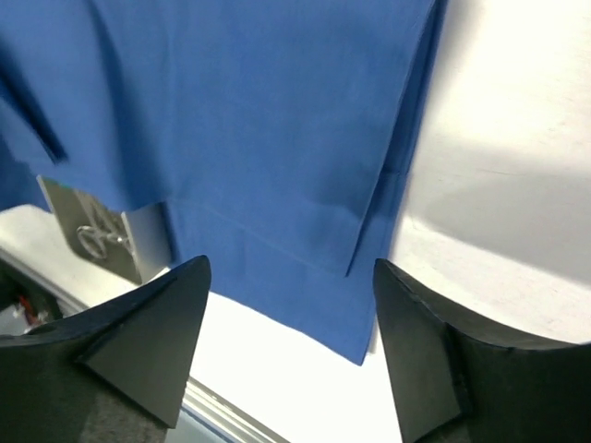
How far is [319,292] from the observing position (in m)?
0.218

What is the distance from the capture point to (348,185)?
0.172 m

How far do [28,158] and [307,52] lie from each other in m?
0.204

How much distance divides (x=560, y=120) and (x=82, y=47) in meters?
0.214

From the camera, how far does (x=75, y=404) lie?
0.064 meters

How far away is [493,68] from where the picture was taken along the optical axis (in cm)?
12.2

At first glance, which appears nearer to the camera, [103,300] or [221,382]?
[221,382]

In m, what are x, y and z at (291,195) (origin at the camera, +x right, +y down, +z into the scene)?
(-0.006, -0.013, 0.191)

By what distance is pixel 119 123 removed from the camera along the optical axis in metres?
0.196

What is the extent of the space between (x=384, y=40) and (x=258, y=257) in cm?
14.3

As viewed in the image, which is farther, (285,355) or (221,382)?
(221,382)

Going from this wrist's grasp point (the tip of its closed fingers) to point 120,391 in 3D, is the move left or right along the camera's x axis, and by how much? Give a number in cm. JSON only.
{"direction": "left", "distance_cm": 3.5}

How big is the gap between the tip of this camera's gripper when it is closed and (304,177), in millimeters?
51

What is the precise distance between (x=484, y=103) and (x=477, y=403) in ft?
0.348

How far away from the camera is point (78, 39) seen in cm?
18.1

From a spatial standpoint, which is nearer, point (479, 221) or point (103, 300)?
point (479, 221)

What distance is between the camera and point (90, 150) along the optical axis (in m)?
0.200

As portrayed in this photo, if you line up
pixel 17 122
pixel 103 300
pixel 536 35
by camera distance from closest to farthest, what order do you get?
pixel 536 35 → pixel 17 122 → pixel 103 300

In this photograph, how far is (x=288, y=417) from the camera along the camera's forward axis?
1.060 ft

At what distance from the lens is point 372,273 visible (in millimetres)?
191

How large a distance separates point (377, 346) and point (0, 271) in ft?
1.705

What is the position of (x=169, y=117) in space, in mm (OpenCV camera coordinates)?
(-76, -58, 205)

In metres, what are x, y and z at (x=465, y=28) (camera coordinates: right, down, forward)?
(0.055, -0.064, 0.120)

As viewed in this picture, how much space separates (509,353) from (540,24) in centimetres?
10.9

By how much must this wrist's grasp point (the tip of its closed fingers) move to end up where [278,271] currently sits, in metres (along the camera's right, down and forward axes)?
(-0.010, 0.014, 0.077)

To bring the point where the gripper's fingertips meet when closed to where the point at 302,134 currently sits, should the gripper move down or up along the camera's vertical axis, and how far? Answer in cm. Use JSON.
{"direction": "up", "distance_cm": 5.8}

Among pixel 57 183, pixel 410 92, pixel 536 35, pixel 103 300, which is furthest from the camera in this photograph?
pixel 103 300
